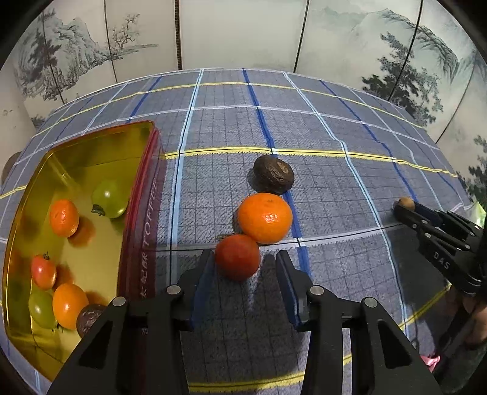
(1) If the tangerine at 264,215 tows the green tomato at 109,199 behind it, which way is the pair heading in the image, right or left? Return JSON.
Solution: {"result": "right"}
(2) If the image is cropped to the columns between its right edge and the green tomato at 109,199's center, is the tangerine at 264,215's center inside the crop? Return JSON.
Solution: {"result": "yes"}
